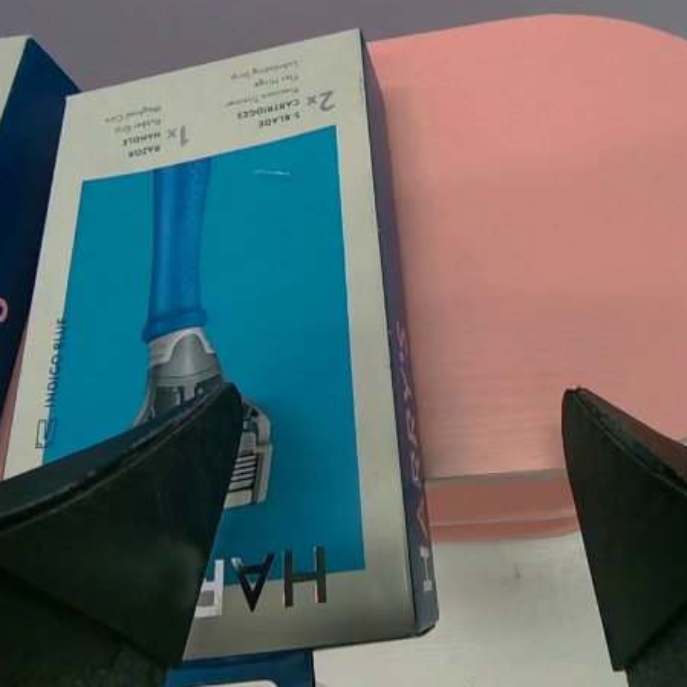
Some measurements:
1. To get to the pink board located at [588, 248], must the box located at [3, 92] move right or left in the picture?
right
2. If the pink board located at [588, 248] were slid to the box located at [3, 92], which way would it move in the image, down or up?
up
